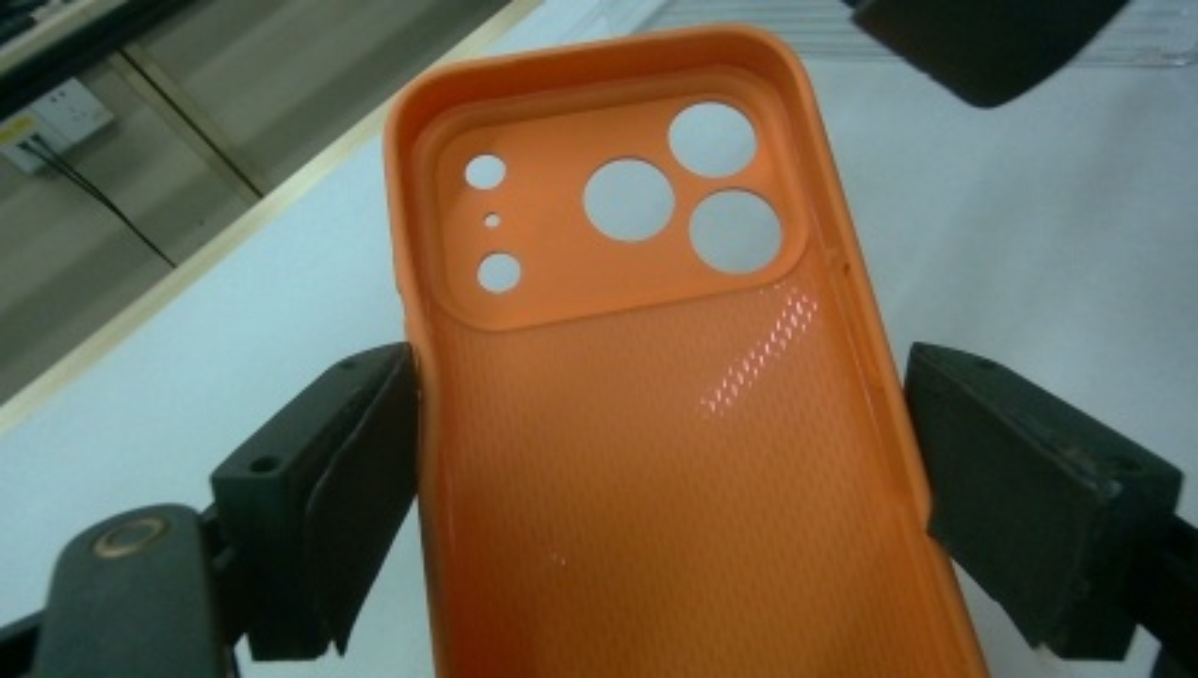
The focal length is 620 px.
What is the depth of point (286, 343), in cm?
28.0
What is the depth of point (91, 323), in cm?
120.1
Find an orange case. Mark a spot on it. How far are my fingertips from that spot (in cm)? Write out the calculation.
Where the fingertips would meet: pixel (652, 380), depth ≈ 11.4 cm
Orange case: pixel (676, 490), depth ≈ 9.1 cm
Ahead = object depth - fingertip depth = 9.1 - 11.4 = -2.3 cm
Right of the fingertips ≈ 0.2 cm
Down from the fingertips ≈ 1.5 cm
Distance = √(ahead² + right² + down²) = √((-2.3)² + 0.2² + 1.5²) = 2.8 cm
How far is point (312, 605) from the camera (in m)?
0.061
